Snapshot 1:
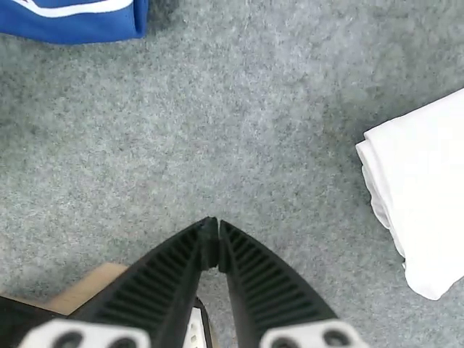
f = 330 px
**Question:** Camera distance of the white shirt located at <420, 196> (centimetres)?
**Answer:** 22.8 cm

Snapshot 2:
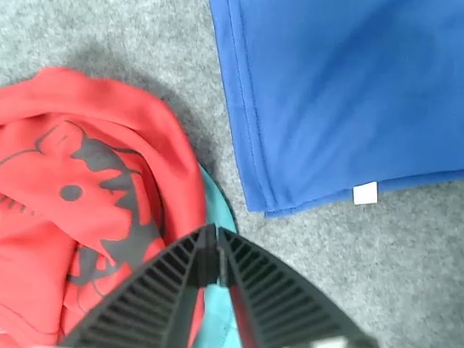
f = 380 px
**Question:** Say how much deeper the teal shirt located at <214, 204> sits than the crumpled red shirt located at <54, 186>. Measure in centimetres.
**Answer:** 5.4 cm

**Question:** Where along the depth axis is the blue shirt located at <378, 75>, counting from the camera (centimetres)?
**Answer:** 23.3 cm

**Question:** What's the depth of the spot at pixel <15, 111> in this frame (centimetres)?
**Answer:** 22.0 cm

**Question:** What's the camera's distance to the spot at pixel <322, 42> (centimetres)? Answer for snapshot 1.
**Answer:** 22.2 cm

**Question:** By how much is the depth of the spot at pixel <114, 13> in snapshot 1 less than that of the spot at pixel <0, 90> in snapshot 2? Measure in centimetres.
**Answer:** 6.9 cm

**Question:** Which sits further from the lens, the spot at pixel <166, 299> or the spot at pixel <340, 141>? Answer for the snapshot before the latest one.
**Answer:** The spot at pixel <340, 141>

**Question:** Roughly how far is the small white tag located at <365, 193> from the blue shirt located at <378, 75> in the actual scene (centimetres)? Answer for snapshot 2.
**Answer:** 7.4 cm

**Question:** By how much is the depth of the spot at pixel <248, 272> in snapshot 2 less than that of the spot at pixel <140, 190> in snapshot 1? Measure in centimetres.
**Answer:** 13.3 cm

